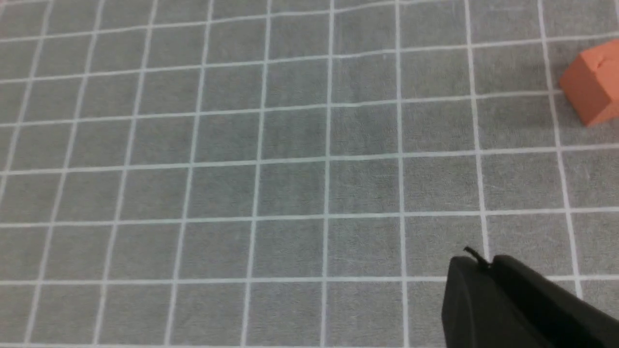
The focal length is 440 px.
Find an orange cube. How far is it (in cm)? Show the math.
Location: (590, 79)
Edge pixels: (589, 49), (589, 125)
Apparent size = 125 - 49 = 76 px
Real size ≈ 4.6 cm
Distance from the camera = focal length · real size / apparent size = 440 · 4.6 / 76 = 26.6 cm
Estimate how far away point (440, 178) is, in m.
0.273
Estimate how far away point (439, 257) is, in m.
0.257
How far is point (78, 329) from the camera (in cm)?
27.5
